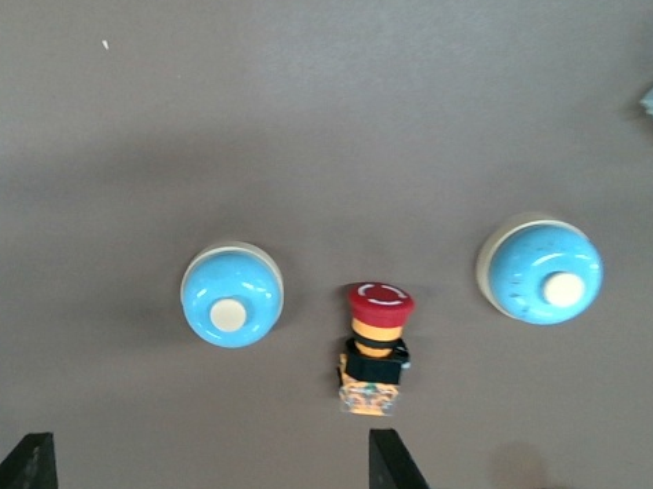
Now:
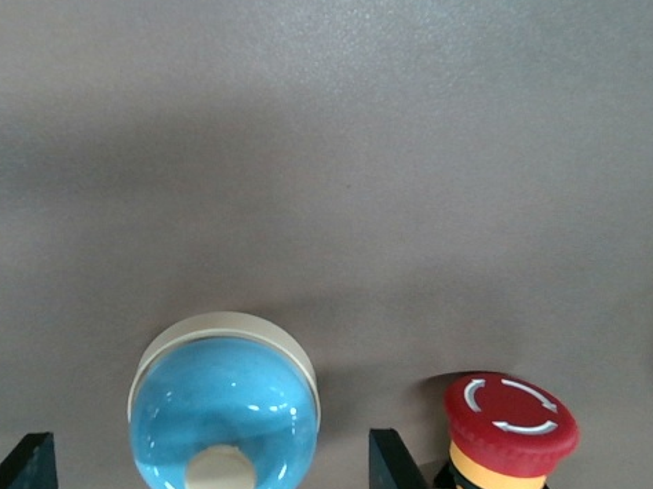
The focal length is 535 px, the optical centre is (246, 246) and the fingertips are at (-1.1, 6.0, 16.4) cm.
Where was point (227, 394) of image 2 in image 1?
[235, 277]
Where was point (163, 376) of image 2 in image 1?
[202, 268]
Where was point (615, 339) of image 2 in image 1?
[446, 265]
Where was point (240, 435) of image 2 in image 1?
[239, 296]
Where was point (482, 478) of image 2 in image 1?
[366, 330]
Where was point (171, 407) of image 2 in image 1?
[206, 281]
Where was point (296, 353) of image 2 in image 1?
[271, 263]
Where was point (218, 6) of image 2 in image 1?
[250, 73]
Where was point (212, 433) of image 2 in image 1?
[226, 294]
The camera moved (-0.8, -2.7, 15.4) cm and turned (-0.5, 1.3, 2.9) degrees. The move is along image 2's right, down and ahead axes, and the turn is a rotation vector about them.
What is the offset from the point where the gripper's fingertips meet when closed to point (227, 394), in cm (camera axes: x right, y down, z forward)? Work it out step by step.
Same point in image 1: (235, 277)
Lens distortion: small
With the camera's turn undone = (235, 277) rotated by (0.5, -1.3, -2.9) degrees = (224, 273)
Disparity in y = 273 − 394 = -121 px
Pixels from centre = 273 − 246 = 27 px
Depth = (focal length × move down − pixels from centre × move ahead) ÷ disparity = (535 × (-2.7) − 27 × 15.4) ÷ (-121) = (-1444.5 − 415.8) ÷ (-121) = -1860.3 ÷ (-121) = 15.4 cm
Right of the camera = (x − centre x) × depth ÷ focal length = (227 − 246) × 15.4 ÷ 535 = -0.5 cm
Down from the camera = (y − centre y) × depth ÷ focal length = (394 − 246) × 15.4 ÷ 535 = 4.3 cm
From the fingertips = (right, down, depth) − fingertips = (-0.5, 4.3, 15.4) − (-1.1, 6.0, 16.4) = (0.6, -1.7, -1.0) cm
Would the fingertips close on that exact spot? maybe
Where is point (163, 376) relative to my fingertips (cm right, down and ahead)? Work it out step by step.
Same point in image 1: (202, 268)
Lens distortion: small
With the camera's turn undone = (202, 268) rotated by (0.5, -1.3, -2.9) degrees = (191, 266)
Disparity in y = 266 − 376 = -110 px
Pixels from centre = 266 − 246 = 20 px
Depth = (focal length × move down − pixels from centre × move ahead) ÷ disparity = (535 × (-2.7) − 20 × 15.4) ÷ (-110) = (-1444.5 − 308) ÷ (-110) = -1752.5 ÷ (-110) = 15.9 cm
Right of the camera = (x − centre x) × depth ÷ focal length = (163 − 246) × 15.9 ÷ 535 = -2.5 cm
Down from the camera = (y − centre y) × depth ÷ focal length = (376 − 246) × 15.9 ÷ 535 = 3.9 cm
From the fingertips = (right, down, depth) − fingertips = (-2.5, 3.9, 15.9) − (-1.1, 6.0, 16.4) = (-1.4, -2.1, -0.5) cm
Would the fingertips close on that exact spot? no
